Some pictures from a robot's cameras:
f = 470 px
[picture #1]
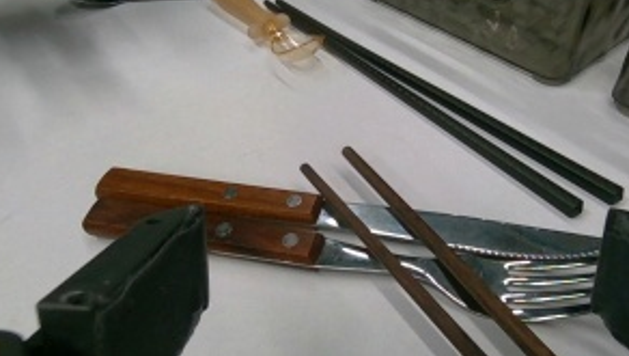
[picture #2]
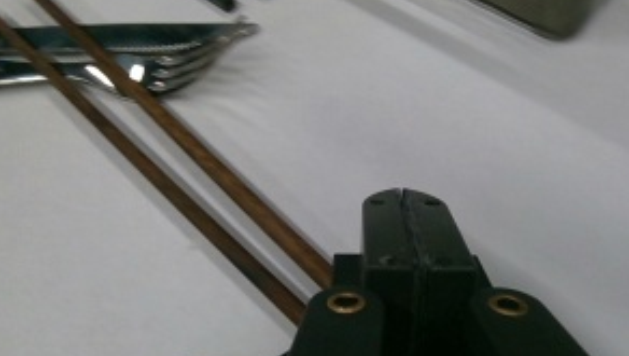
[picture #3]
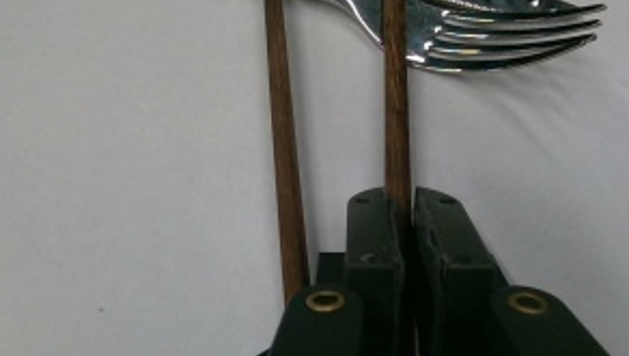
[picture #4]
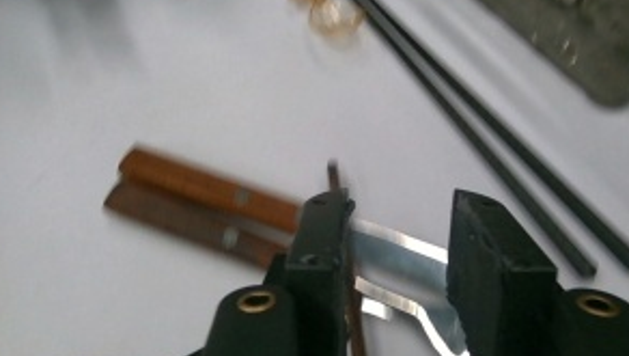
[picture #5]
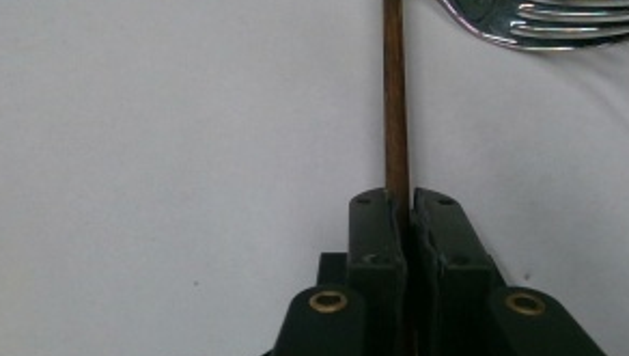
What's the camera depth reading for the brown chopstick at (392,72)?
approx. 12.3 cm
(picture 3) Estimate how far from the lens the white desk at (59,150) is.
approx. 13.0 cm
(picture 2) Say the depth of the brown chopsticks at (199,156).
approx. 16.0 cm
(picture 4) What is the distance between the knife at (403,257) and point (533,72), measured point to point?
approx. 11.3 cm
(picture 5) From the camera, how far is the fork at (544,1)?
approx. 12.5 cm
